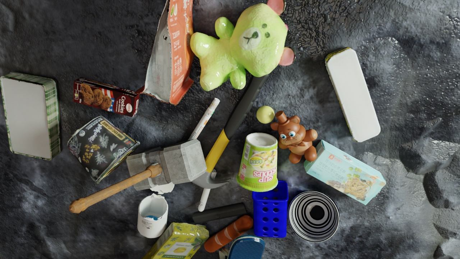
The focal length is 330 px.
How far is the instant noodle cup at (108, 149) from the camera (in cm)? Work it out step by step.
Opposite edges: (93, 181), (138, 141)
Physical size across the view ≈ 13.9 cm
Size in the image = √((138 − 93)² + (181 − 141)²) = 60 px
Distance from the camera = focal length × physical size ÷ size in the image = 330 × 13.9 ÷ 60 = 76.5 cm
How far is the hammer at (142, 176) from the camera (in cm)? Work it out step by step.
Opposite edges: (71, 203), (206, 167)
Physical size across the view ≈ 28.0 cm
Size in the image = √((206 − 71)² + (203 − 167)²) = 140 px
Distance from the camera = focal length × physical size ÷ size in the image = 330 × 28.0 ÷ 140 = 66.0 cm
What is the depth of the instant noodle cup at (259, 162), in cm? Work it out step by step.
Opposite edges: (256, 132), (256, 192)
Physical size across the view ≈ 13.5 cm
Size in the image = 192 − 132 = 60 px
Distance from the camera = focal length × physical size ÷ size in the image = 330 × 13.5 ÷ 60 = 74.2 cm
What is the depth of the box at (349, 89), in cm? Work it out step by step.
Opposite edges: (337, 50), (367, 140)
Physical size across the view ≈ 20.0 cm
Size in the image = √((367 − 337)² + (140 − 50)²) = 95 px
Distance from the camera = focal length × physical size ÷ size in the image = 330 × 20.0 ÷ 95 = 69.5 cm
